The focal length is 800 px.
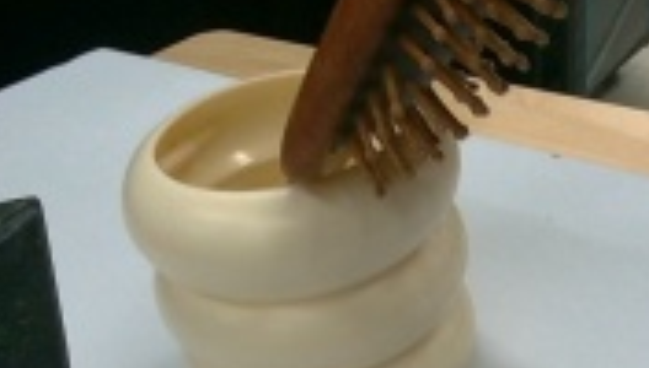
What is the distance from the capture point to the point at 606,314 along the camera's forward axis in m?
0.291

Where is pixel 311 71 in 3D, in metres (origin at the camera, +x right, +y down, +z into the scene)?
(-0.002, -0.025, 0.186)

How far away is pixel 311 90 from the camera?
18.7 centimetres

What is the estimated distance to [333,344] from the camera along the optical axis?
0.229 meters

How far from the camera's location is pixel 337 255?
0.216m

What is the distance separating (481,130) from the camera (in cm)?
46.5

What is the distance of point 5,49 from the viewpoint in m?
1.299

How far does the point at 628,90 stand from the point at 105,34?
126.9 centimetres

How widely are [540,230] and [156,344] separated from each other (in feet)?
0.552

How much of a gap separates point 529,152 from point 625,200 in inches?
2.52

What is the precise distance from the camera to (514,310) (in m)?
0.303

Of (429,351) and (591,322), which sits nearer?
(429,351)

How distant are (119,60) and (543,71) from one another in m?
1.211

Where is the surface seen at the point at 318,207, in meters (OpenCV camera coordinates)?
(-0.001, 0.006, 0.210)

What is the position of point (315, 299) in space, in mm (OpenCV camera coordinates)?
(-2, 33, 225)

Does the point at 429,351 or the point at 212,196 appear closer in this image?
the point at 212,196

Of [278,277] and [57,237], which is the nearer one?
[278,277]

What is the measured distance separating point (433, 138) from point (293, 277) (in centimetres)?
5.5

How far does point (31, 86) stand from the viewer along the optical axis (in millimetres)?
607

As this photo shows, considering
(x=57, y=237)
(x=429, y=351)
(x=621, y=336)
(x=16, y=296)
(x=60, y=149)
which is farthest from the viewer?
(x=60, y=149)

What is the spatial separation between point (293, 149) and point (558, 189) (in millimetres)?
208

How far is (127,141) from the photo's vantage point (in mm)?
496

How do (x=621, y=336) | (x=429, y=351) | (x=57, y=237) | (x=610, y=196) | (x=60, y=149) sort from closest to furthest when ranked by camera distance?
(x=429, y=351) → (x=621, y=336) → (x=610, y=196) → (x=57, y=237) → (x=60, y=149)
